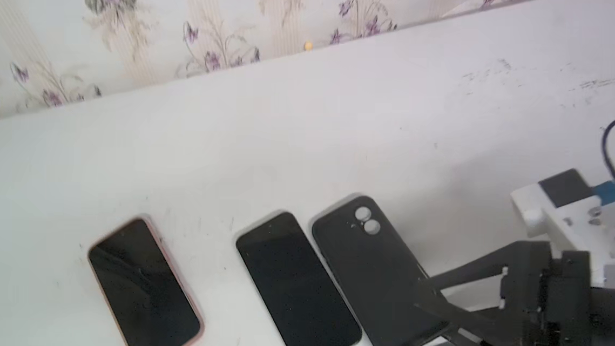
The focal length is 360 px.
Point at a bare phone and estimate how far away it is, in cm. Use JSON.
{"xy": [296, 292], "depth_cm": 36.2}
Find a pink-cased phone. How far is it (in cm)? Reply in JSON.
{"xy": [145, 292], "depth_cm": 37.6}
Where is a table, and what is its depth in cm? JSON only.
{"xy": [21, 198], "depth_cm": 45.3}
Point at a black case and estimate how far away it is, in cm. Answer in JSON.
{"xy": [369, 276], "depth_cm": 36.5}
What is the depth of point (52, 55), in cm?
48.3
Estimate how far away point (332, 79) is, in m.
0.48
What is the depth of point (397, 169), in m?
0.42
